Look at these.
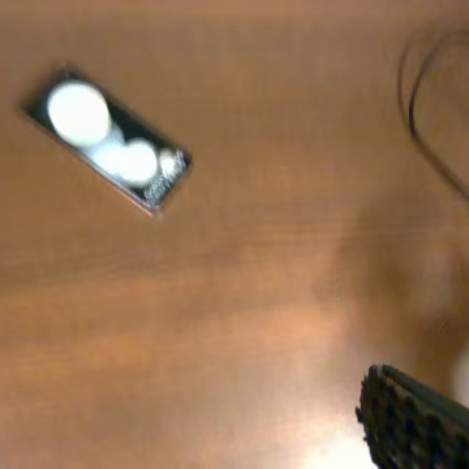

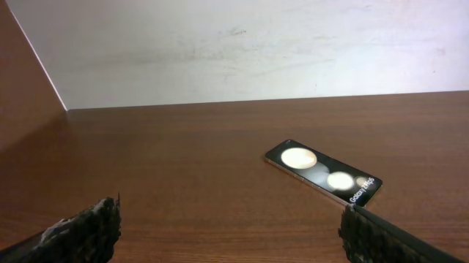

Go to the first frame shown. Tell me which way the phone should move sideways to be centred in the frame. right
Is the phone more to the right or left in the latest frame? right
